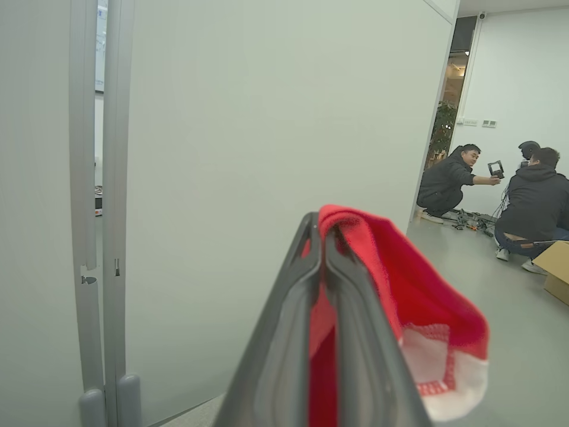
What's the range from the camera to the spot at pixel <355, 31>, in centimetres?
Its depth is about 71.6 cm.
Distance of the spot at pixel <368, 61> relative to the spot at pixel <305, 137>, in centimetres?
About 29.5 cm, straight-line.
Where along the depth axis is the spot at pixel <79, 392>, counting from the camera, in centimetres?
Estimated at 58.2 cm.
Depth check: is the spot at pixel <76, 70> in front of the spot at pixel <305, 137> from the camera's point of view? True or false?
True
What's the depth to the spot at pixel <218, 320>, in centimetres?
I'd estimate 74.0 cm.
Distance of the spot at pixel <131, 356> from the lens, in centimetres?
Estimated at 63.4 cm.
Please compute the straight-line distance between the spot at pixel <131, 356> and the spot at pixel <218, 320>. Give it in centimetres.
Best guess: 19.3 cm.
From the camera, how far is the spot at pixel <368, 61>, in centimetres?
Its depth is about 77.4 cm.
